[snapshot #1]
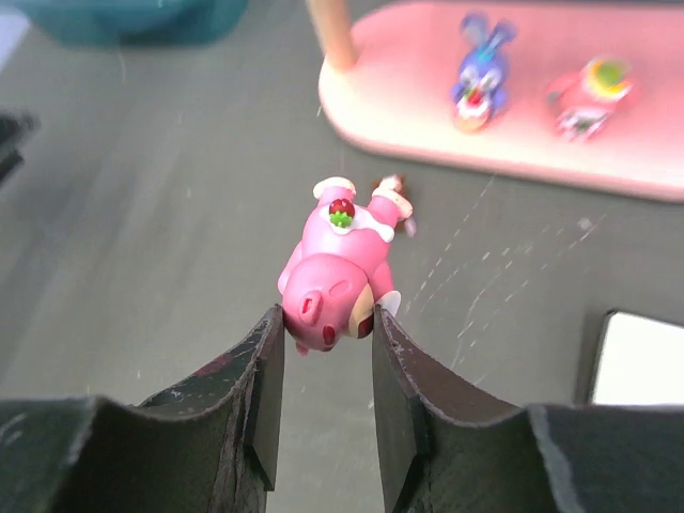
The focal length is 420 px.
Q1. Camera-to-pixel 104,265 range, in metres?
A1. 0.424

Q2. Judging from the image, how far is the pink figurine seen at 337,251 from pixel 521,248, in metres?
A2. 0.238

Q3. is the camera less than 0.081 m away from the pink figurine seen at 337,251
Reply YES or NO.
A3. NO

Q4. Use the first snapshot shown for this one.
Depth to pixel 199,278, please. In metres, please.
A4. 0.392

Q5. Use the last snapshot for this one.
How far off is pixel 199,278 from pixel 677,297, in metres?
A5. 0.385

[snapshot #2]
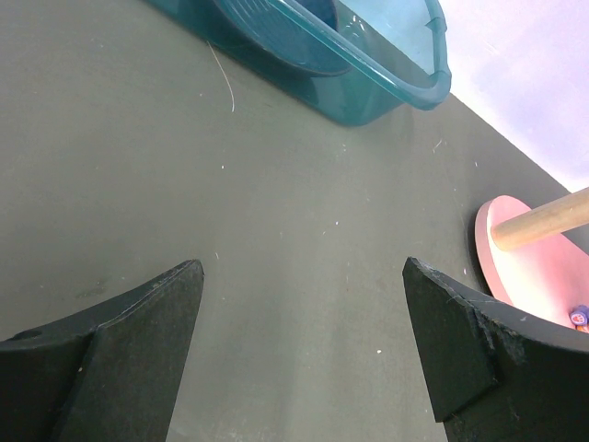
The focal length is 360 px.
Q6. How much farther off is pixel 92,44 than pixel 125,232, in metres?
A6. 0.038

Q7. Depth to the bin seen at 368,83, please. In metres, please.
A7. 0.297

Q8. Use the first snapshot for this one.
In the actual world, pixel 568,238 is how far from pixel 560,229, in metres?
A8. 0.010

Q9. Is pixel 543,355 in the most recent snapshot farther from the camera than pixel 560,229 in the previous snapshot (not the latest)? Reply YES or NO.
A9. NO

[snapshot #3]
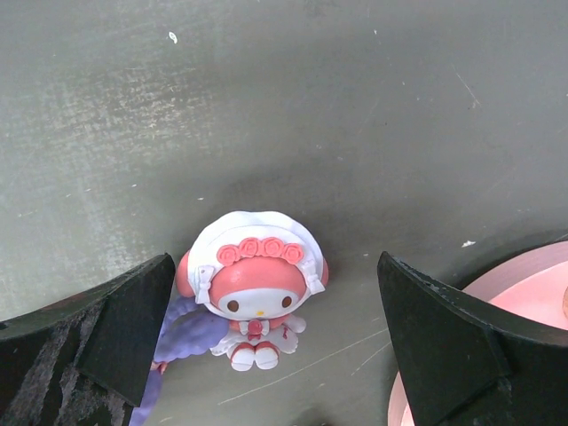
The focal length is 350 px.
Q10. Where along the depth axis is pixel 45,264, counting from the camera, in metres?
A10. 0.151

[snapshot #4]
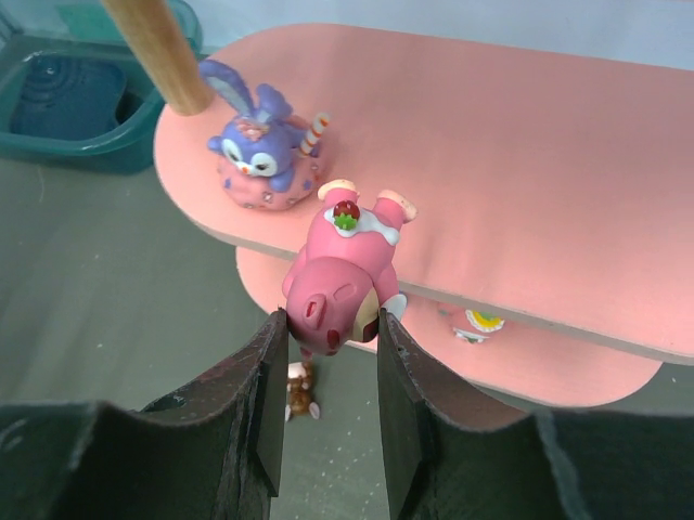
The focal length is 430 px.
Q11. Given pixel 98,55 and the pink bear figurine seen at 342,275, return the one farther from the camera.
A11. pixel 98,55

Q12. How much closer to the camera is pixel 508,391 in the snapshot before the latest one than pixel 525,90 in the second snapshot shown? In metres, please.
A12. 0.489

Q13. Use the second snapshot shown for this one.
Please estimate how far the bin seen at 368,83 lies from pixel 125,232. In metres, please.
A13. 0.218

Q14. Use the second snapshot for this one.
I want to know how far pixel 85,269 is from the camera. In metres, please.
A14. 0.190

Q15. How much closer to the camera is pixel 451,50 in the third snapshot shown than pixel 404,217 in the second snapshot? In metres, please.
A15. 0.217

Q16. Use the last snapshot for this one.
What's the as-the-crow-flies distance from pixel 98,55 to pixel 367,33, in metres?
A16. 0.491

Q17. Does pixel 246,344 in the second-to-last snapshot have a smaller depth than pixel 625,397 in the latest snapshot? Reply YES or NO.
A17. YES

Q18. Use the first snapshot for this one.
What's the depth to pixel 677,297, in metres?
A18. 0.295

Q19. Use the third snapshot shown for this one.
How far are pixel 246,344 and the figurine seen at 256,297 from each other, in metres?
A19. 0.025

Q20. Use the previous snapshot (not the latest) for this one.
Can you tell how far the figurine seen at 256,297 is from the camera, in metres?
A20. 0.124

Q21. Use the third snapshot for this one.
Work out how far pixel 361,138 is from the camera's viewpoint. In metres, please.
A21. 0.148

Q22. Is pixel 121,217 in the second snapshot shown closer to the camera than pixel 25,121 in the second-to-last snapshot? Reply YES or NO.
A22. NO

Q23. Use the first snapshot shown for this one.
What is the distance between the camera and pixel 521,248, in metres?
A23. 0.334

